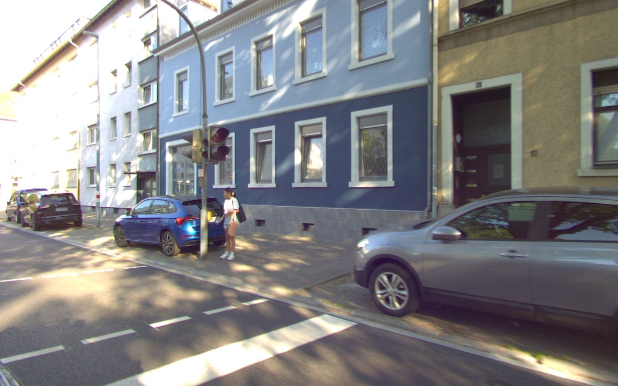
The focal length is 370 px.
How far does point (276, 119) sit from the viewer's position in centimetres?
1275

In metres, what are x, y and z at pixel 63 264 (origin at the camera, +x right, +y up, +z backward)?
(-5.69, -1.61, -8.49)

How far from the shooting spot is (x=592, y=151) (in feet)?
23.5

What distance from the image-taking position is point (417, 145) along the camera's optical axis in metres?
9.46

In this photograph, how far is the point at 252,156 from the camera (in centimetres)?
1360

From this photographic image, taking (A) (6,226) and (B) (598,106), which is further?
(A) (6,226)

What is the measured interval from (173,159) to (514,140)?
14451mm

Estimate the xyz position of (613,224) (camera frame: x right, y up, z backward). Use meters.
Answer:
(3.55, -0.36, -4.50)

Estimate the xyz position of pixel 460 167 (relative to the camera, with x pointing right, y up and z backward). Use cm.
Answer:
(362, 60, -909)

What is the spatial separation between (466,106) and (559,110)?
7.94 feet

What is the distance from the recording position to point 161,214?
9.51m

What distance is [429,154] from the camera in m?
9.22

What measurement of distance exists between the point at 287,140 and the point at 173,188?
8.05 m

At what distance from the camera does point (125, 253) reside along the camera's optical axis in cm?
1004

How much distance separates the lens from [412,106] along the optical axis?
955 cm

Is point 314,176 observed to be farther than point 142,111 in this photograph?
No

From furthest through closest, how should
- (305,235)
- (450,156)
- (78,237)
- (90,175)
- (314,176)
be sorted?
(90,175)
(78,237)
(314,176)
(305,235)
(450,156)

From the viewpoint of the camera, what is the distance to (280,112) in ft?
41.2

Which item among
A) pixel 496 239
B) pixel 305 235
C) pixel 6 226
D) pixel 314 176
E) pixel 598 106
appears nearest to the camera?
pixel 496 239

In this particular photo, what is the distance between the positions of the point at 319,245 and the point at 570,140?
20.6ft

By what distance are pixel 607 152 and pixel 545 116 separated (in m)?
1.22

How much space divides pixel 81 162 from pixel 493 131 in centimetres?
2605
